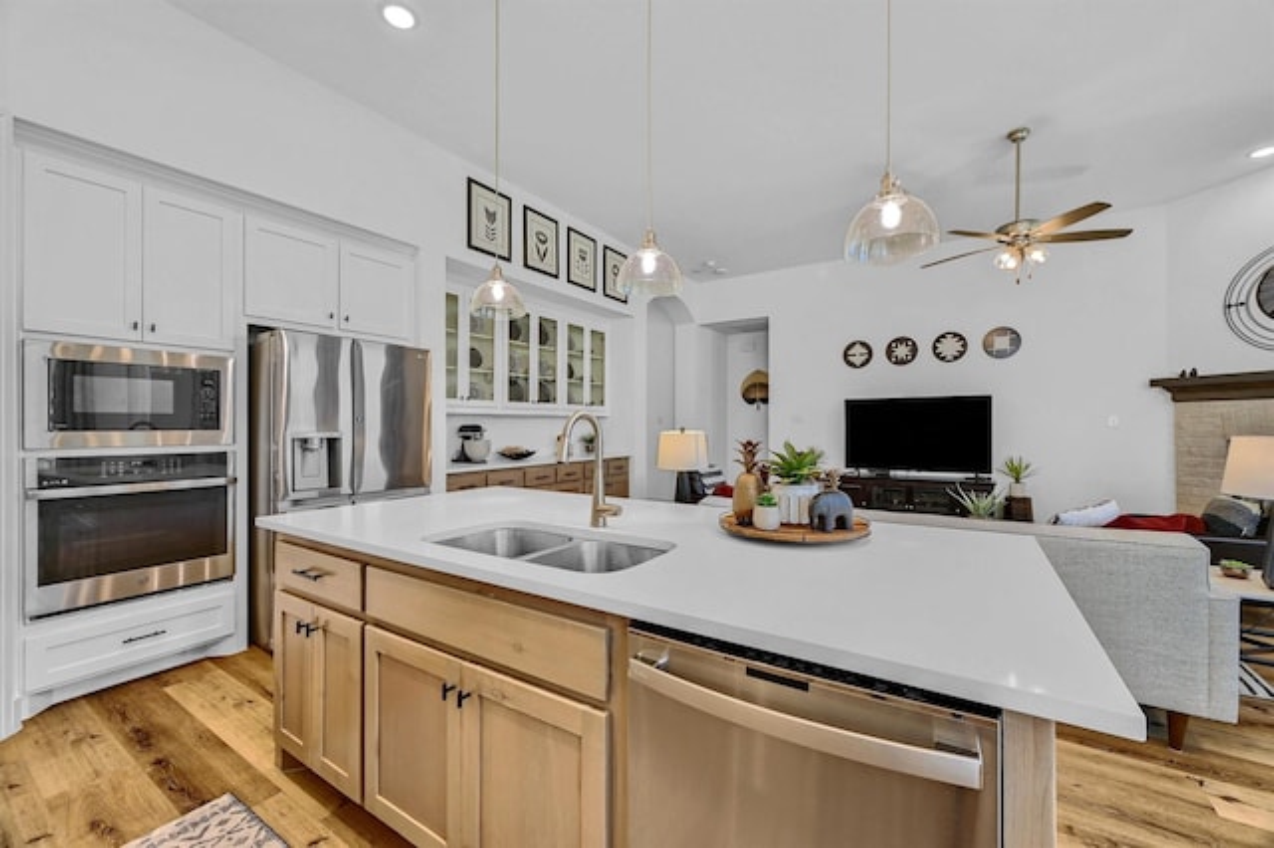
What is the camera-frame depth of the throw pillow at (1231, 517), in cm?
291.2
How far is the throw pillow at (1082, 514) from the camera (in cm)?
287.1
